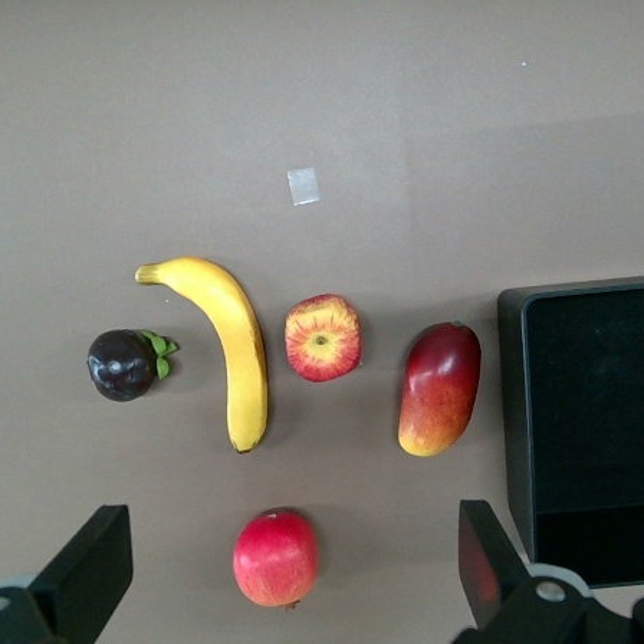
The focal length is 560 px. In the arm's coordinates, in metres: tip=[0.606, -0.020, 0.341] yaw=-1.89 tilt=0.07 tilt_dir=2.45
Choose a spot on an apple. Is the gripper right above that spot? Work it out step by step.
Apple: at (324, 338)
Going straight down, the gripper lands at: (329, 328)
Offset right in the image ~ -0.005 m
Offset up in the image ~ -0.008 m
Image right, in the arm's axes = (cos(yaw), sin(yaw)) = (cos(-1.89), sin(-1.89)) = (-0.314, -0.949)
Image up, in the arm's axes = (-sin(yaw), cos(yaw)) = (0.949, -0.314)
Move = offset right * image right + offset up * image up = -0.005 * (-0.314, -0.949) + (-0.008) * (0.949, -0.314) = (-0.006, 0.007) m
Target = tip + move = (0.606, -0.020) + (-0.006, 0.007) = (0.600, -0.013) m
Distance to move = sqrt((-0.006)**2 + 0.007**2) = 0.009 m
Lined up (within 0.02 m)? 0.009 < 0.02, so yes
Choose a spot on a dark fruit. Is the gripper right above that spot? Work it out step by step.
Dark fruit: at (122, 365)
Going straight down, the gripper lands at: (329, 328)
Offset right in the image ~ -0.174 m
Offset up in the image ~ -0.031 m
Image right, in the arm's axes = (cos(yaw), sin(yaw)) = (cos(-1.89), sin(-1.89)) = (-0.314, -0.949)
Image up, in the arm's axes = (-sin(yaw), cos(yaw)) = (0.949, -0.314)
Move = offset right * image right + offset up * image up = -0.174 * (-0.314, -0.949) + (-0.031) * (0.949, -0.314) = (0.025, 0.175) m
Target = tip + move = (0.606, -0.020) + (0.025, 0.175) = (0.631, 0.155) m
Distance to move = sqrt(0.025**2 + 0.175**2) = 0.177 m
Lined up (within 0.02 m)? 0.177 >= 0.02, so no
